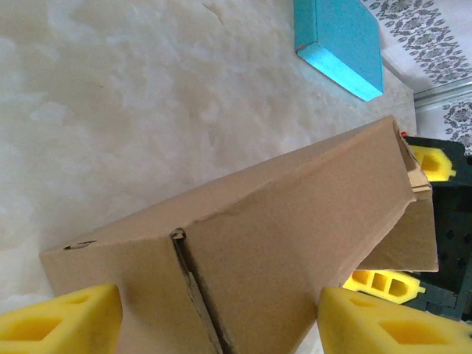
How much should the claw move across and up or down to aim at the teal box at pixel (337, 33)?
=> Right by 16 cm and up by 8 cm.
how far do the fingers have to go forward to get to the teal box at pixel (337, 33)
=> Approximately 38 cm.
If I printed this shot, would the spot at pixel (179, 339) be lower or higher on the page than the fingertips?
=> Lower.
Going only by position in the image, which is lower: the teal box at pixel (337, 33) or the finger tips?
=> The finger tips.
